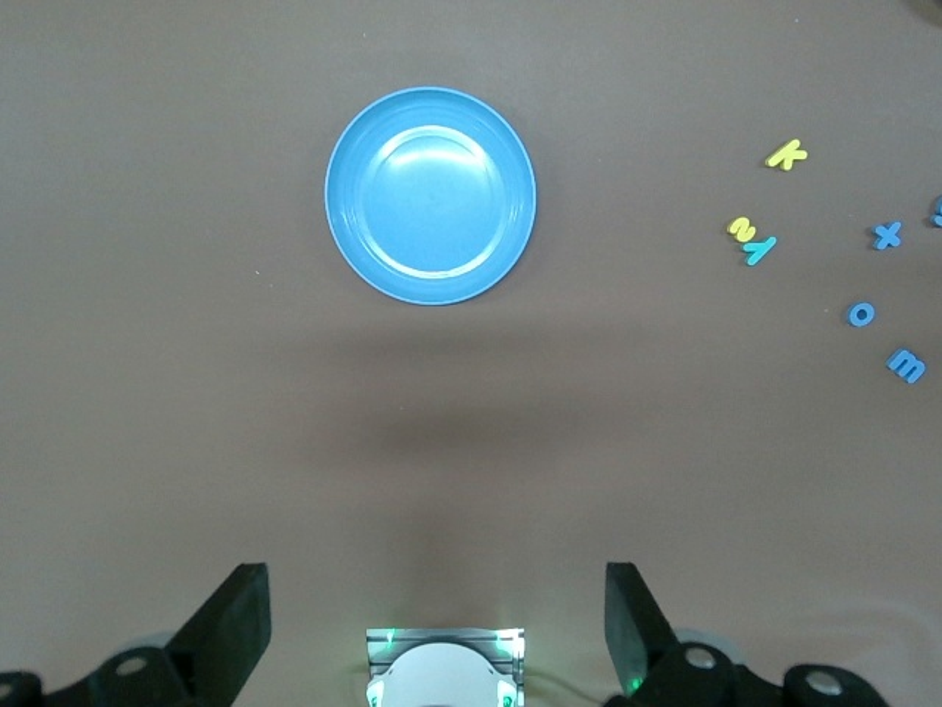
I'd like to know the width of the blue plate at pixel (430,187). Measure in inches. 7.8 inches
